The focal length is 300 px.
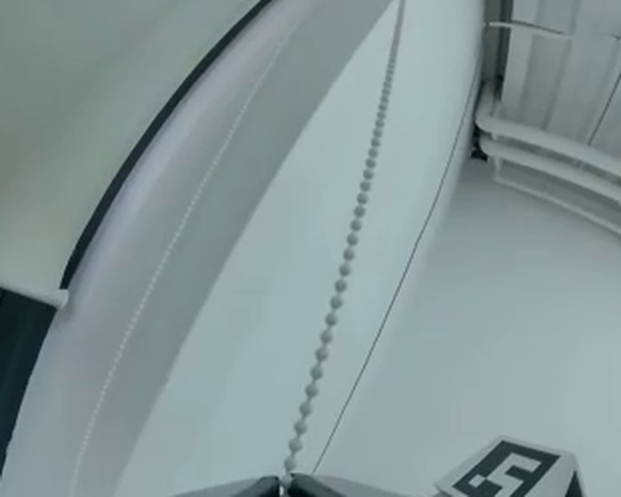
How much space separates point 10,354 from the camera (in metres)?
0.257

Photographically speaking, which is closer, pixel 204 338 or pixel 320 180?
pixel 204 338

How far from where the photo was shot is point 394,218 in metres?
0.658

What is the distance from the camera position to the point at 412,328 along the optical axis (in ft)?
5.292

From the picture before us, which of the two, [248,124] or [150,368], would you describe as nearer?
[150,368]

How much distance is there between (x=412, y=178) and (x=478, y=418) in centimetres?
135.2

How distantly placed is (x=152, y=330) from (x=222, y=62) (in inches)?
15.28

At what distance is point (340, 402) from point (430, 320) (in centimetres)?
98.3

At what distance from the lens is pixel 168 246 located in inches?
10.87

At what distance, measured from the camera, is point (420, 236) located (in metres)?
1.017

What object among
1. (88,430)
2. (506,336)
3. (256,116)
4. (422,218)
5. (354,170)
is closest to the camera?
(88,430)

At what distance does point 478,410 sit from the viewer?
52.34 inches

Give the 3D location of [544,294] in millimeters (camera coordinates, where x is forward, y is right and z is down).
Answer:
(1513, 1339, 189)

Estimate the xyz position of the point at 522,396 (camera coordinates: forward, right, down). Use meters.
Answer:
(1.305, 1.151, 0.710)

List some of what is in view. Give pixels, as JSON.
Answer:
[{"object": "chain", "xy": [344, 268]}]

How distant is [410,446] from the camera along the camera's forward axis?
1315mm

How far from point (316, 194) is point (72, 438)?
37.4 cm

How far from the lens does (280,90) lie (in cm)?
33.0
